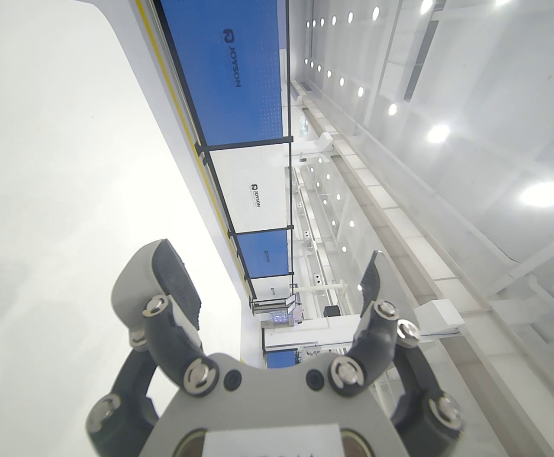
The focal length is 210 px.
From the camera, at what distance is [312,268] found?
6.024 meters

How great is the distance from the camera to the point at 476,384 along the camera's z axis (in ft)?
9.032

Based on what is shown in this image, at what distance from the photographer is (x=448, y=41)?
260.2 centimetres

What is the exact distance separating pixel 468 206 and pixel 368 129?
110.28 inches

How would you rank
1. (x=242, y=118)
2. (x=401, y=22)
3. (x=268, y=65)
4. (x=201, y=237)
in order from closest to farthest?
1. (x=201, y=237)
2. (x=268, y=65)
3. (x=242, y=118)
4. (x=401, y=22)

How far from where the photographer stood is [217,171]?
7.072ft

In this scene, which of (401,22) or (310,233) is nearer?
(401,22)

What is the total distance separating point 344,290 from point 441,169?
362.1cm

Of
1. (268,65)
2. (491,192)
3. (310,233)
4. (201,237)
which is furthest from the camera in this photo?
(310,233)

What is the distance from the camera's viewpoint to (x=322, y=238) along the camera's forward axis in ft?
20.954

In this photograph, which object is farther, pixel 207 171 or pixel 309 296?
pixel 309 296

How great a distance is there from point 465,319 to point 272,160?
11.767 ft

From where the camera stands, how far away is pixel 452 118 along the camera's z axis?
2784 millimetres

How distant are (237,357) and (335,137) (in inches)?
246.03

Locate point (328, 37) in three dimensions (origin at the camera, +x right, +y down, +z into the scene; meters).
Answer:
(1.502, -5.697, 5.340)

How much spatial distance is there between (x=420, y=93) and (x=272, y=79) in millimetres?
3054

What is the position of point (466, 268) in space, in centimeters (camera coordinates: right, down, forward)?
(308.7, 43.0, 309.1)

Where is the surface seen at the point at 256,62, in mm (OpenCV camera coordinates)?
(-149, -1507, 1626)

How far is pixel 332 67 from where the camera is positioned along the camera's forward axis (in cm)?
551.3

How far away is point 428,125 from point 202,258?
427.8 centimetres

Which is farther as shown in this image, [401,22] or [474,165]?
[401,22]

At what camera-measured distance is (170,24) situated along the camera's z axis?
1434mm

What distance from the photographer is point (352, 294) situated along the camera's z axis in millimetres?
5382
